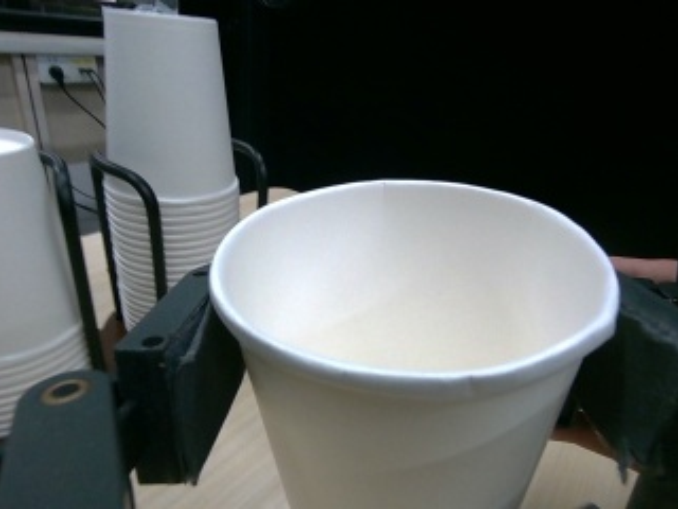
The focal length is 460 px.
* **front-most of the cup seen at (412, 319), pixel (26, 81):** the cup seen at (412, 319)
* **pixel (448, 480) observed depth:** 2.6 in
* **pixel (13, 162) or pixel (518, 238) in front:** pixel (518, 238)
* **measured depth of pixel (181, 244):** 10.2 in
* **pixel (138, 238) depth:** 10.0 in
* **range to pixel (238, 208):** 11.2 in
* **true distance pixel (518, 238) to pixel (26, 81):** 63.3 in
